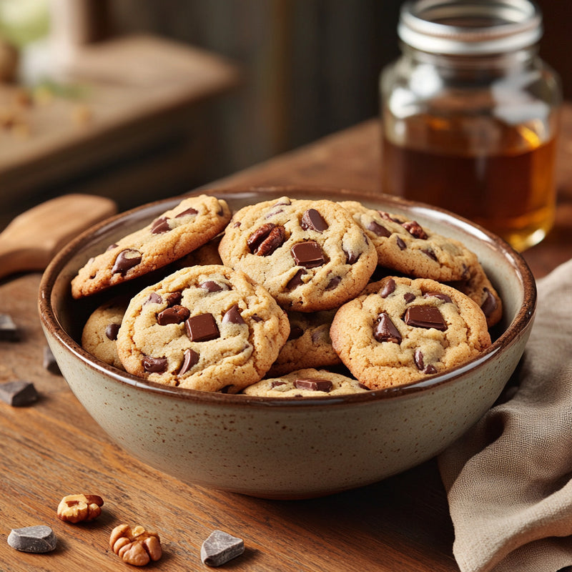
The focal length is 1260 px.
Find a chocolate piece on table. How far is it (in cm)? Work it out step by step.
Location: (33, 539)
Edge pixels: (8, 538), (56, 540)
Span in the image = √((56 - 8)² + (540 - 538)²) = 48 px
Real span ≈ 2.1 cm
Depth = focal length × real span / span in the image = 1260 × 2.1 / 48 = 55.1 cm
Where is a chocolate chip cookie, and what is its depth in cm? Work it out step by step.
Location: (203, 330)
Edge pixels: (117, 337), (289, 326)
Span in the image = √((289 - 117)² + (337 - 326)²) = 172 px
Real span ≈ 7.5 cm
Depth = focal length × real span / span in the image = 1260 × 7.5 / 172 = 54.9 cm
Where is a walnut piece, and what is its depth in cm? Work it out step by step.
Location: (135, 545)
Edge pixels: (110, 536), (161, 554)
Span in the image = √((161 - 110)² + (554 - 536)²) = 54 px
Real span ≈ 2.3 cm
Depth = focal length × real span / span in the image = 1260 × 2.3 / 54 = 53.7 cm
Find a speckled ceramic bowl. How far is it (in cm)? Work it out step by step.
Location: (289, 423)
Edge pixels: (71, 387), (511, 373)
Span in the image = √((511 - 71)² + (387 - 373)²) = 440 px
Real span ≈ 18.6 cm
Depth = focal length × real span / span in the image = 1260 × 18.6 / 440 = 53.3 cm
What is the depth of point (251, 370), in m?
0.537
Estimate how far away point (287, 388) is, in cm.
53.3
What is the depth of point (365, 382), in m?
0.540
